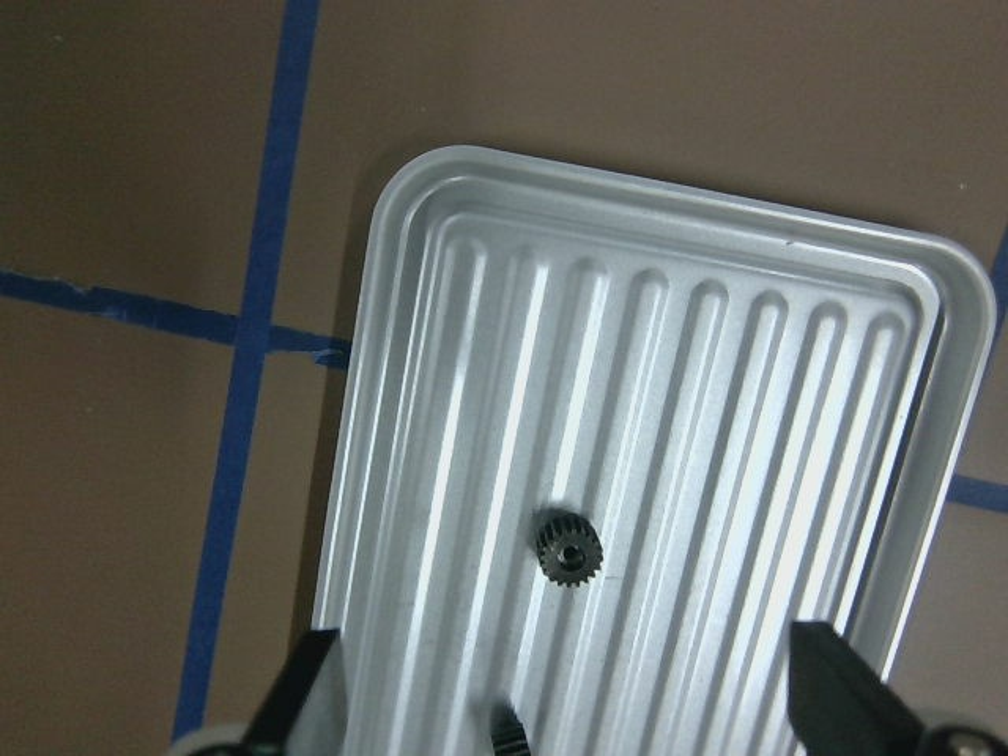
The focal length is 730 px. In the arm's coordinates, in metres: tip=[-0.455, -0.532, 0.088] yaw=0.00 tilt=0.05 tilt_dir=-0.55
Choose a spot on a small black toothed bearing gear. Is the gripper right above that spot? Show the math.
Small black toothed bearing gear: at (569, 550)
Going straight down, the gripper lands at: (531, 510)
Gap right in the picture ≈ 0.012 m
Gap up in the picture ≈ -0.012 m
Picture right, in the arm's axes = (cos(yaw), sin(yaw)) = (cos(0.00), sin(0.00)) = (1.000, 0.000)
Picture up, in the arm's axes = (-sin(yaw), cos(yaw)) = (0.000, 1.000)
Move = gap right * picture right + gap up * picture up = 0.012 * (1.000, 0.000) + (-0.012) * (0.000, 1.000) = (0.012, -0.012) m
Goal = tip + move = (-0.455, -0.532) + (0.012, -0.012) = (-0.443, -0.544) m
Length of the move = sqrt(0.012^2 + (-0.012)^2) = 0.017 m
Lined up (within 0.02 m)? 0.017 < 0.02, so yes
